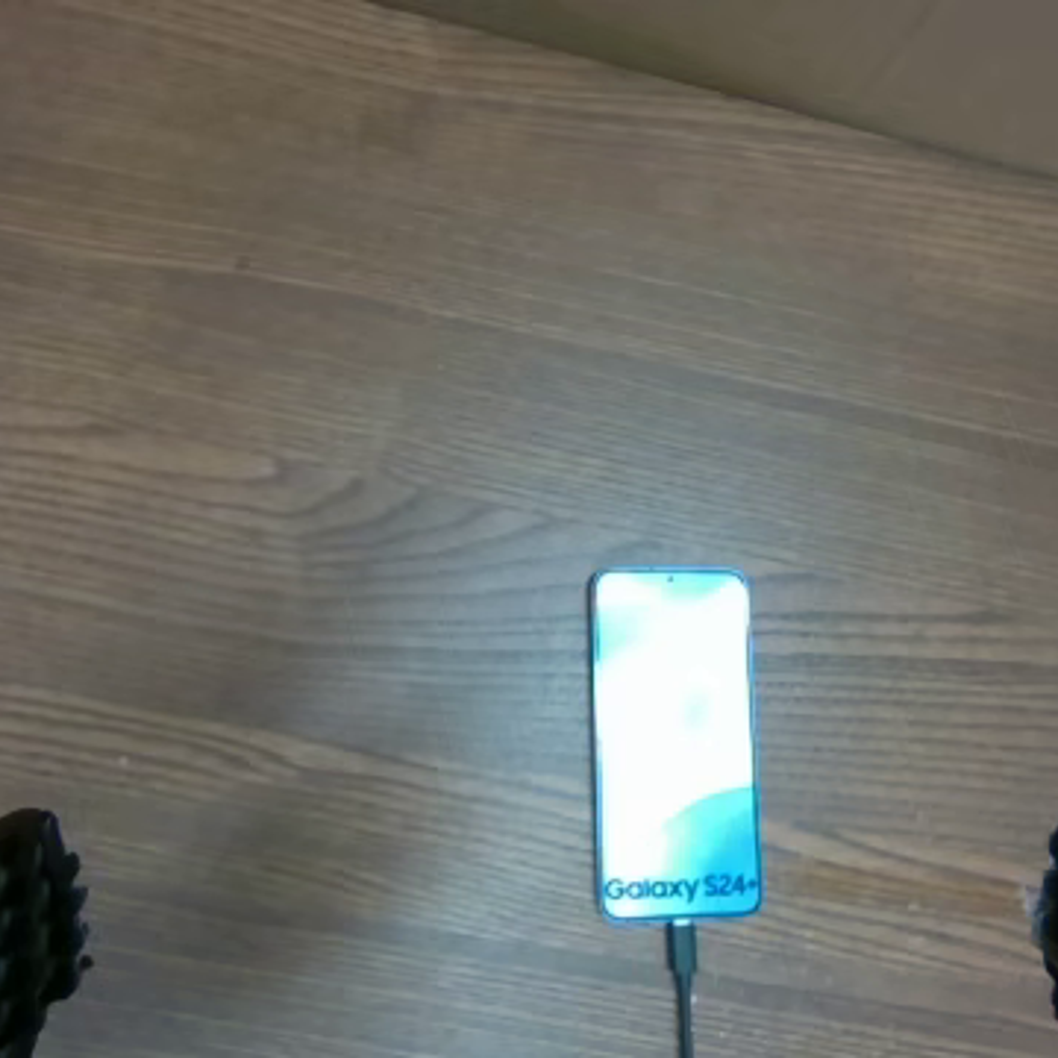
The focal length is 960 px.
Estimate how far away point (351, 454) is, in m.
0.453
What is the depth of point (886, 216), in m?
0.520
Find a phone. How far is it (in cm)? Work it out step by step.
Location: (671, 656)
Opposite edges: (669, 567), (680, 916)
Span in pixels = sqrt((680 - 669)^2 + (916 - 567)^2) = 349 px
True span: about 15.8 cm
Depth = focal length * true span / span in pixels = 960 * 15.8 / 349 = 43.5 cm
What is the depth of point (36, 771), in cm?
40.6
